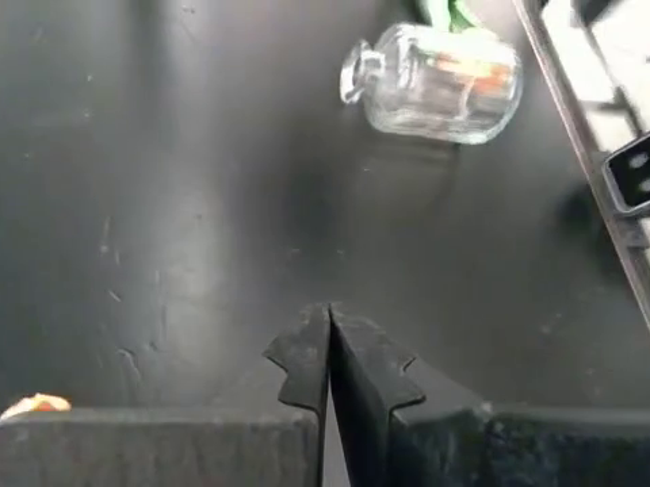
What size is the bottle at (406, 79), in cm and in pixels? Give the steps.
Physical size ≈ 12.2 cm
Edge pixels: (342, 72), (520, 92)
Apparent size = √((520 - 342)² + (92 - 72)²) = 179 px
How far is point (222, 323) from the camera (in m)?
0.21
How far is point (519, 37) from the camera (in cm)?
35.7
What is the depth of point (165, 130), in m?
0.24
